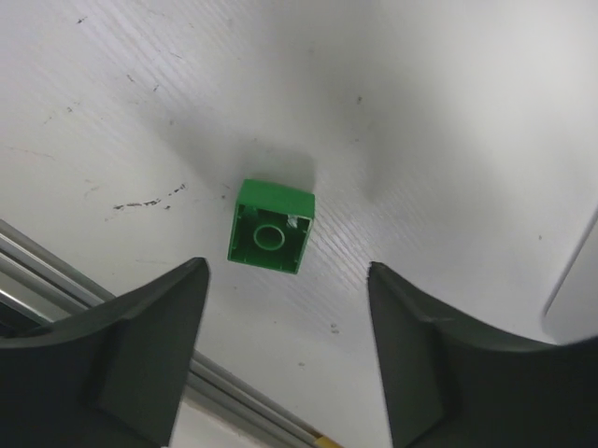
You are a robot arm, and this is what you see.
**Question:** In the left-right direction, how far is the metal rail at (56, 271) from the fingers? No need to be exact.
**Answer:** Measured left/right from the fingertips, the metal rail at (56, 271) sits 0.13m left.

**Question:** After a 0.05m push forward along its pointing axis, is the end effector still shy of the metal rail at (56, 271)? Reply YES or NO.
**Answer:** NO

